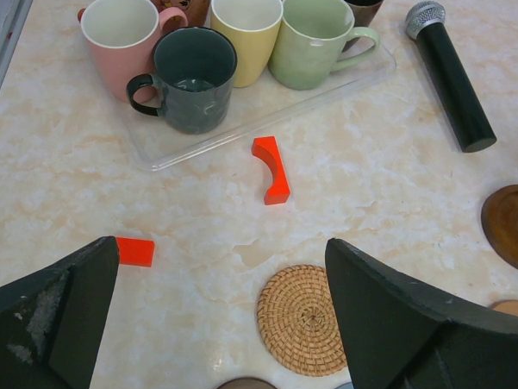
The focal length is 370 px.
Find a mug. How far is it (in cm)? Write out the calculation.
Position in the image: (193, 53)
Endpoints: (166, 121), (209, 29)
Size in pixels = √((209 − 166)² + (121 − 29)²) = 102 px
Physical size ≈ 11.2 cm
Distance from the camera = focal length × physical size ÷ size in pixels = 370 × 11.2 ÷ 102 = 40.6 cm
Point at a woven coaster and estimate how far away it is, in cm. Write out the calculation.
Position in the image: (295, 310)
Endpoints: (285, 269), (309, 375)
Size in pixels = √((309 − 285)² + (375 − 269)²) = 109 px
Physical size ≈ 10.2 cm
Distance from the camera = focal length × physical size ÷ size in pixels = 370 × 10.2 ÷ 109 = 34.6 cm
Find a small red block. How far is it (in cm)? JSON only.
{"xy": [135, 247], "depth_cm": 38.2}
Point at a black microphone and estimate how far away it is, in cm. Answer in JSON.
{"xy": [427, 14], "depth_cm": 51.3}
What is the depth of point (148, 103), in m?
0.442
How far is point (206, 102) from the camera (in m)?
0.396
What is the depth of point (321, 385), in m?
0.350
